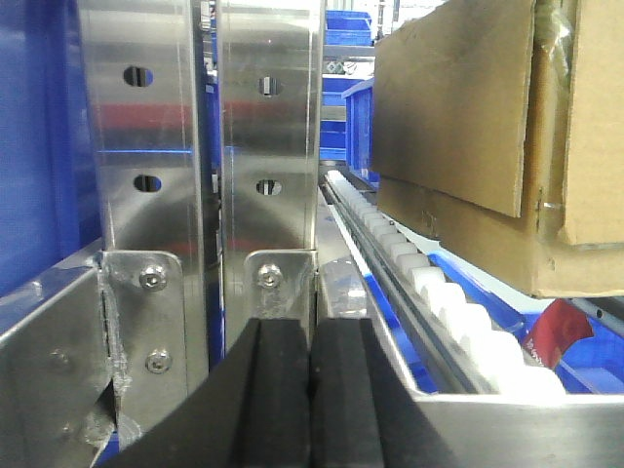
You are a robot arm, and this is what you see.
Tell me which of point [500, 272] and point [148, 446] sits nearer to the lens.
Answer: point [148, 446]
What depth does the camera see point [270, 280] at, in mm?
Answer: 246
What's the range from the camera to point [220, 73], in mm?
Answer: 208
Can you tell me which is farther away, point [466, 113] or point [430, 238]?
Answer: point [430, 238]
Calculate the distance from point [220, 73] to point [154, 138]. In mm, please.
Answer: 41
